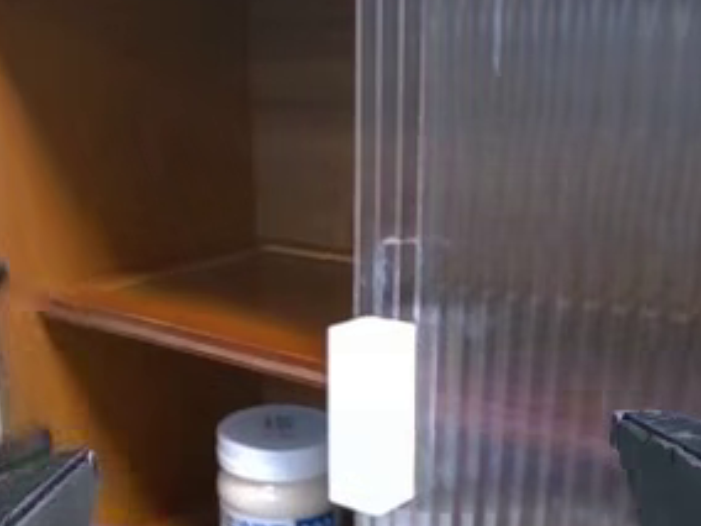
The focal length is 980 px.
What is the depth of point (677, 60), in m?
0.227
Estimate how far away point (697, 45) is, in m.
0.224
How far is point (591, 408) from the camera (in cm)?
26.0
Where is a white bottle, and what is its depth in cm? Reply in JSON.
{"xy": [277, 514], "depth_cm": 38.5}
